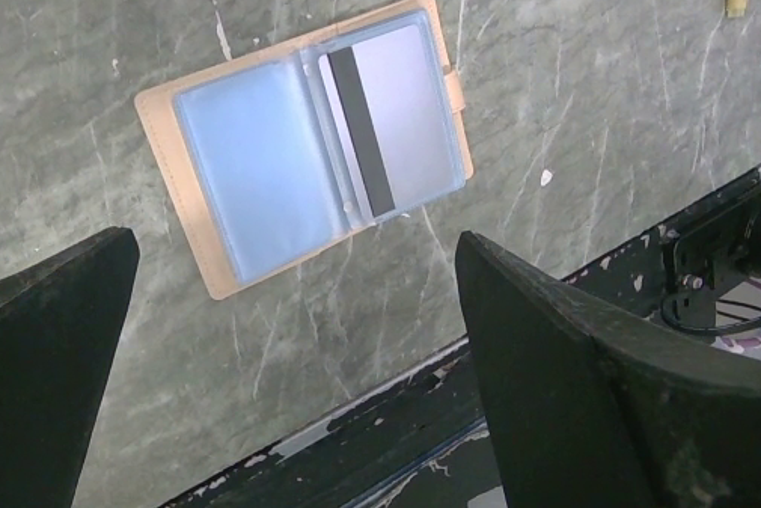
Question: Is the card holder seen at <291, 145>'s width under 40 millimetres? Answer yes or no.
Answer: no

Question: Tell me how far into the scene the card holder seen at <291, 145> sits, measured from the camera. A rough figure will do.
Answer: Maybe 276 millimetres.

